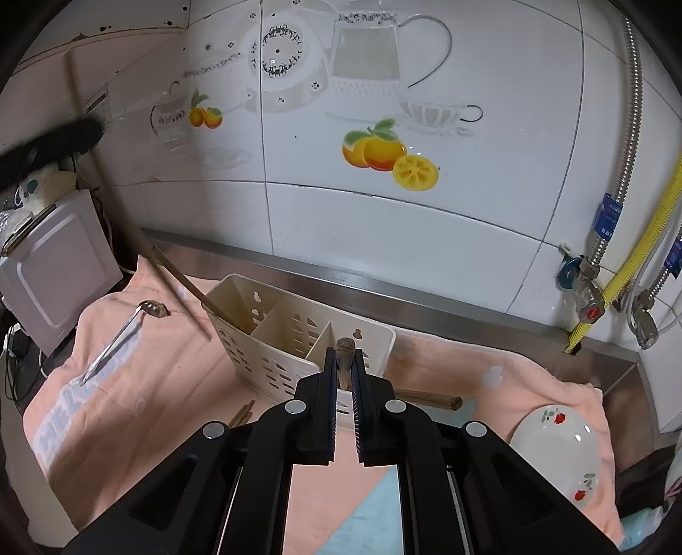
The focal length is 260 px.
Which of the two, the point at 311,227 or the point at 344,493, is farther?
the point at 311,227

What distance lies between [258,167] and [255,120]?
2.35 inches

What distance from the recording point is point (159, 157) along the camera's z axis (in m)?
0.316

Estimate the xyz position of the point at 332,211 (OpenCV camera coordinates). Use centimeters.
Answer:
(-0.9, -9.0, 29.1)

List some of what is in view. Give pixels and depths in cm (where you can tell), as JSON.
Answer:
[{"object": "cream perforated plastic caddy", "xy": [273, 354], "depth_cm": 22.2}, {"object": "glazed flowered bowl", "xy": [554, 448]}, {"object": "soft peach towel", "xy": [140, 384], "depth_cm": 29.9}, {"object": "metal spoon", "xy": [152, 308], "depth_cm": 38.3}]

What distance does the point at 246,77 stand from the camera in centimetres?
20.9

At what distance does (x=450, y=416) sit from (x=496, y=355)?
0.101 m

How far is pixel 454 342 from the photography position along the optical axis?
0.307 metres

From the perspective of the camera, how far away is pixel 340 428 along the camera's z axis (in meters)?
0.288

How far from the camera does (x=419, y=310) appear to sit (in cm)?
30.5

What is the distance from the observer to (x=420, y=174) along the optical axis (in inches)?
9.08

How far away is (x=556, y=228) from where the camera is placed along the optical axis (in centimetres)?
20.1

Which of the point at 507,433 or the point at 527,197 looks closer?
the point at 527,197

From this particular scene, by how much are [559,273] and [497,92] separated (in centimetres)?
20.7

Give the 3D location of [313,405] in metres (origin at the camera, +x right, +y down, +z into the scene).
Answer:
(-0.009, 0.039, 0.082)

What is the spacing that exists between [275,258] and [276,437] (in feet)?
1.039

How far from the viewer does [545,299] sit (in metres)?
0.254

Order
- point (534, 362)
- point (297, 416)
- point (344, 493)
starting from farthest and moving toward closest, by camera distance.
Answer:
point (534, 362)
point (344, 493)
point (297, 416)
